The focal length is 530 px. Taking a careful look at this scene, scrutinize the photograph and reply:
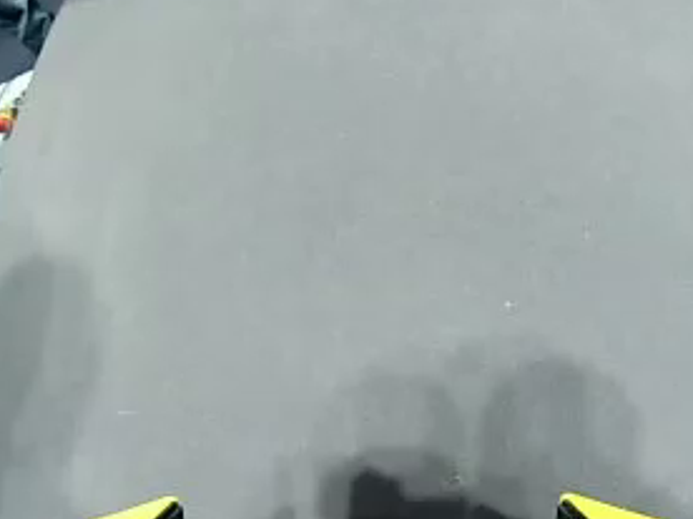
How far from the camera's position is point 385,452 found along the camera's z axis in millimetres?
228

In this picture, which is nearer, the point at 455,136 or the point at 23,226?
the point at 455,136

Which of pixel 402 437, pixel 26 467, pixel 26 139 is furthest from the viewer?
pixel 26 139

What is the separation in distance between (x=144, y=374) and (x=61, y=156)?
0.190m

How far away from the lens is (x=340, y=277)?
266mm

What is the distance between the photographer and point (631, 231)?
24.5cm

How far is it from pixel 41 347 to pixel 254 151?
0.179 m

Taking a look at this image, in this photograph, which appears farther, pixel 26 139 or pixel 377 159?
pixel 26 139

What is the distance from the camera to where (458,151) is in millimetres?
281

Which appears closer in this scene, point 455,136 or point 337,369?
point 337,369

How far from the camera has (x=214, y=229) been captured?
292 mm

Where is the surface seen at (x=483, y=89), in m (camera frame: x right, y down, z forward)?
(0.079, -0.102, 0.295)

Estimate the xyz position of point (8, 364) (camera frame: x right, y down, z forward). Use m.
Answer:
(-0.220, 0.062, 0.290)

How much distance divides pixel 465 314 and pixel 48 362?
24.4 cm

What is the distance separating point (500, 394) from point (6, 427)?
0.293 meters

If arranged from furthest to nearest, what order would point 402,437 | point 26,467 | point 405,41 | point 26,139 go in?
point 26,139 > point 405,41 > point 26,467 > point 402,437

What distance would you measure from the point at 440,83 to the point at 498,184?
7.7 cm

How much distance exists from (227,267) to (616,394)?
0.679 ft

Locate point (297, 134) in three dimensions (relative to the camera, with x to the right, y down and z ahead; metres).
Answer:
(-0.029, -0.074, 0.306)

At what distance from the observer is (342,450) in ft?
0.763

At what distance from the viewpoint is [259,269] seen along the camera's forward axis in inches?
10.89

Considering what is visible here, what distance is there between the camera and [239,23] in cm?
36.0

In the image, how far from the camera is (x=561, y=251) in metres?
0.248
